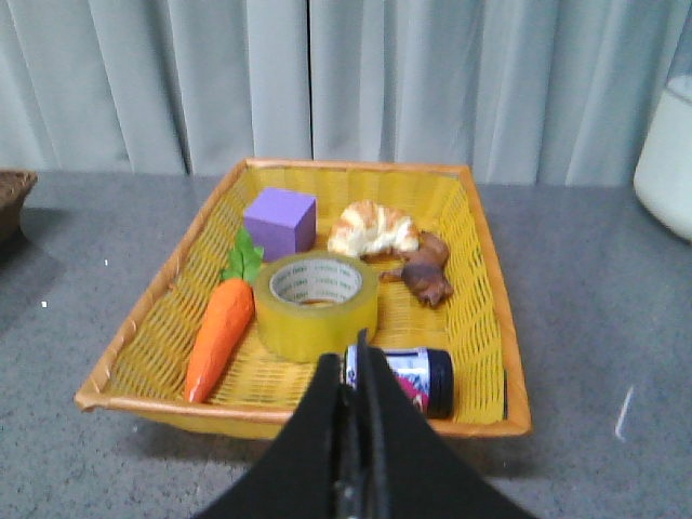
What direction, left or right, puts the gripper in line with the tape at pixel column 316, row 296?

left

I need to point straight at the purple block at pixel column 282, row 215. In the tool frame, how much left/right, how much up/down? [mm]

left: 68; down: 91

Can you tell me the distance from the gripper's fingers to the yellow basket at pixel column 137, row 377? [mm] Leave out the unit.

319

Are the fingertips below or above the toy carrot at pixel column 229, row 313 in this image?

below

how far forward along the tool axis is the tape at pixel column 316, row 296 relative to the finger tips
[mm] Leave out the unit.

372

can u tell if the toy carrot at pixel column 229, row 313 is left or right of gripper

left

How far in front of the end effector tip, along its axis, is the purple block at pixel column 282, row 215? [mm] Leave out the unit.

425

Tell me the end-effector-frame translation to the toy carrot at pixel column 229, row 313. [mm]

left: 103; down: 144; forward: 313

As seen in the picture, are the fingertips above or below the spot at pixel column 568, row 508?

above

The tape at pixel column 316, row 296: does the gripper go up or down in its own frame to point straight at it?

down

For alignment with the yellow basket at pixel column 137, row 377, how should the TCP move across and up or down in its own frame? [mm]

left: 153; down: 155

